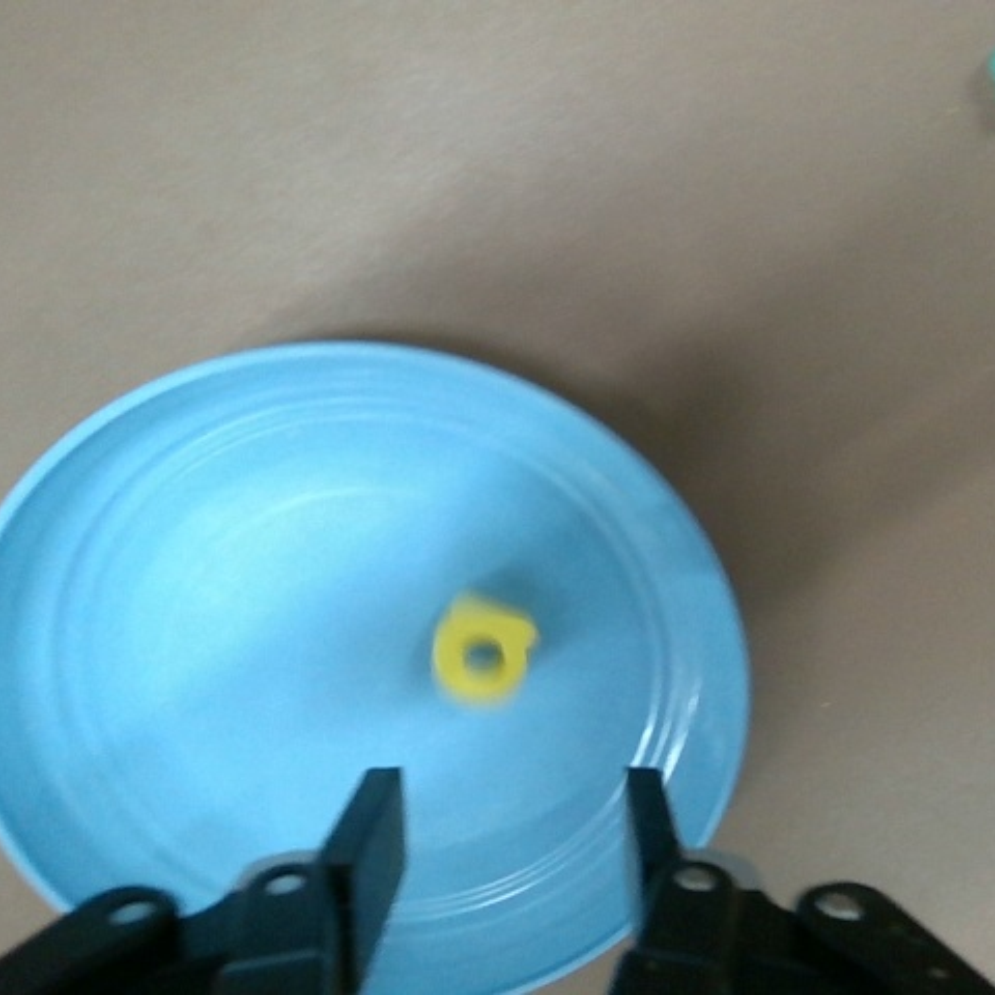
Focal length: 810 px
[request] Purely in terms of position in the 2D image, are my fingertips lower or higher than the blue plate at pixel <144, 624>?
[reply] lower
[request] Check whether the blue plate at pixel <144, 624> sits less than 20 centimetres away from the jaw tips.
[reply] yes
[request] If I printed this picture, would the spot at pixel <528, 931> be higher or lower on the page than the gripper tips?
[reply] lower
